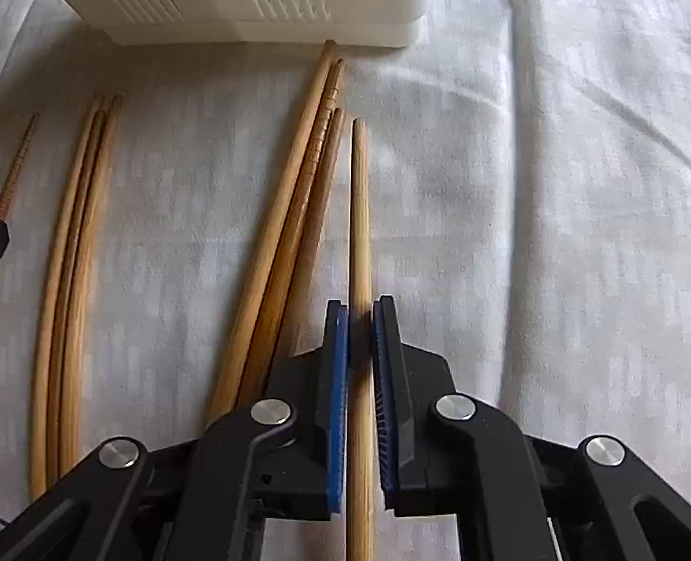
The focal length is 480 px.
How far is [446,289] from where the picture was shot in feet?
0.46

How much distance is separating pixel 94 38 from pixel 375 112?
0.449 feet

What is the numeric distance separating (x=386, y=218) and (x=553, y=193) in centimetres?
5.3

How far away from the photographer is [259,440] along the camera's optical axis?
0.07 metres

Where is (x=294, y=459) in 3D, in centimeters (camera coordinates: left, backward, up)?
(0.8, -7.3, -2.9)

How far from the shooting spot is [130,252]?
0.519ft

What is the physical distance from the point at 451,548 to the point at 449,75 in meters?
0.15

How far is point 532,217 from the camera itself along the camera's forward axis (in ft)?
0.45

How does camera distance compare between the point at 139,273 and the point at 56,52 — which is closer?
the point at 139,273

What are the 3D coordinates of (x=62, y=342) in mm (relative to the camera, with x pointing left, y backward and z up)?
(102, -154, -26)

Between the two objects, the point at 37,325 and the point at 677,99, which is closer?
the point at 677,99

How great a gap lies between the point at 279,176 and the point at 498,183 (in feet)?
0.23

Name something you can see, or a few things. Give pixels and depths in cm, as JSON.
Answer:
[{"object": "pale chopstick", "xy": [357, 200], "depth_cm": 14.2}]

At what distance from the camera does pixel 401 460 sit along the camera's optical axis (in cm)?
7.2

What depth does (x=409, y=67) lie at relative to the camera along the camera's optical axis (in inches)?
5.93

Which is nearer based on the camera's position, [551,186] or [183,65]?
[551,186]

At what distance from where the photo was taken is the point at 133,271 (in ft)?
0.52

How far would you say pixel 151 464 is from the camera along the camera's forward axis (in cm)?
6.8
